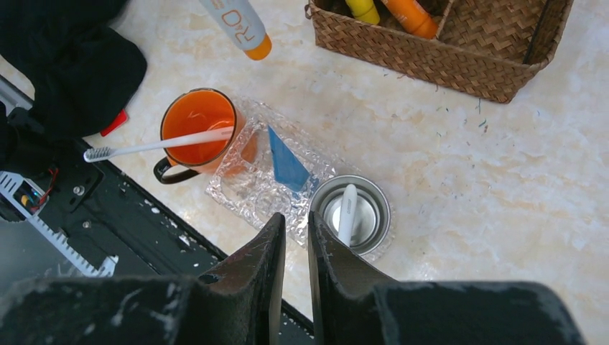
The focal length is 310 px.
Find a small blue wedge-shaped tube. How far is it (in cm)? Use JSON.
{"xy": [287, 159], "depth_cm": 27.9}
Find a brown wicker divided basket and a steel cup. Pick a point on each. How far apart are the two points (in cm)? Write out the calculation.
Brown wicker divided basket: pixel (445, 54), depth ≈ 32.9 cm
Steel cup: pixel (366, 217), depth ≈ 30.1 cm
Gap across the image ≈ 19.2 cm
Depth gap = 32.9 - 30.1 = 2.8 cm
Straight-line distance = √(gap across the image² + depth gap²) = √(19.2² + 2.8²) = 19.4 cm
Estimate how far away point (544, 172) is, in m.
0.354
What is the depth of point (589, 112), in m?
0.359
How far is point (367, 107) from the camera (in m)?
0.401
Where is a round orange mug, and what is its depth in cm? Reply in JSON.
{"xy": [186, 118], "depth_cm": 36.5}
